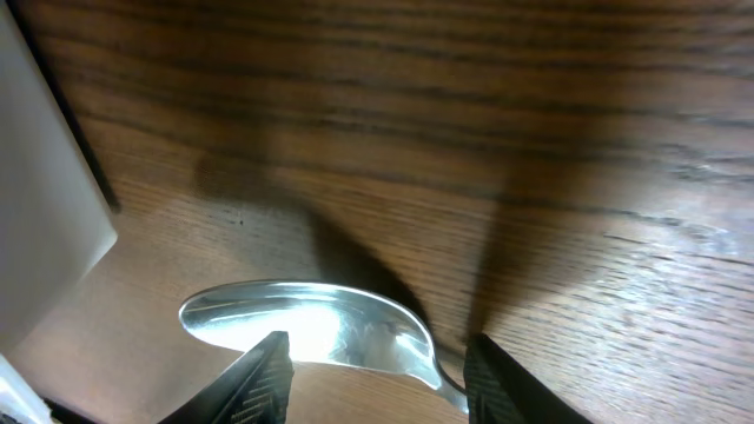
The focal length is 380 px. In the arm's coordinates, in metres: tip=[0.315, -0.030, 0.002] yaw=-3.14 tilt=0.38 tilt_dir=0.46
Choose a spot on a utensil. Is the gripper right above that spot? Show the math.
Utensil: pixel (351, 329)
Where the gripper would land: (380, 334)
Offset right in the picture ≈ -0.007 m
Offset up in the picture ≈ 0.000 m
Picture right, in the arm's axes = (cos(yaw), sin(yaw)) = (cos(-3.14), sin(-3.14)) = (-1.000, -0.002)
Picture up, in the arm's axes = (-sin(yaw), cos(yaw)) = (0.002, -1.000)
Move = offset right × picture right + offset up × picture up = -0.007 × (-1.000, -0.002) + 0.000 × (0.002, -1.000) = (0.007, 0.000) m
Goal = tip + move = (0.315, -0.030) + (0.007, 0.000) = (0.322, -0.030) m
Length of the move = √(0.007² + 0.000²) = 0.007 m
Lined up (within 0.02 m)? 0.007 < 0.02, so yes
